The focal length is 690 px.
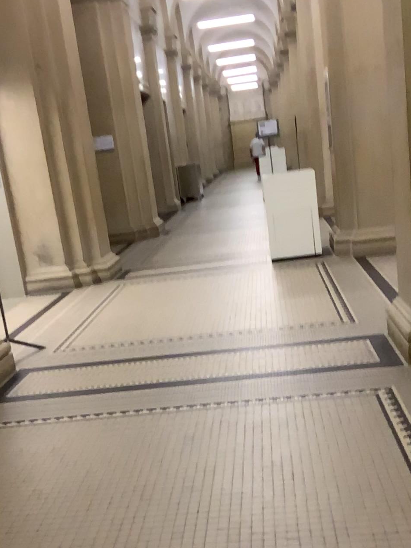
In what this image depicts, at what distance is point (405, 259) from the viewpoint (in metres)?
4.32

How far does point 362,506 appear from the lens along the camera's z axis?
2.60m

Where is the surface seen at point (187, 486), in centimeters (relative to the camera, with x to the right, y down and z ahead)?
(-8, 93, 294)

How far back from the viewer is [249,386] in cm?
404

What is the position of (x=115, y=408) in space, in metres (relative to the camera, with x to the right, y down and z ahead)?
(-0.53, 0.79, 3.97)

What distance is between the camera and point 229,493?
2843mm

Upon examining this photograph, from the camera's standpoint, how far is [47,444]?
141 inches

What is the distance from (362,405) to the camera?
3576 millimetres

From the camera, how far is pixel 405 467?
2.86 meters

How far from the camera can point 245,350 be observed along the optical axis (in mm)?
4711

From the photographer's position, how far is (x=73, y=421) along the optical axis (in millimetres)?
3872
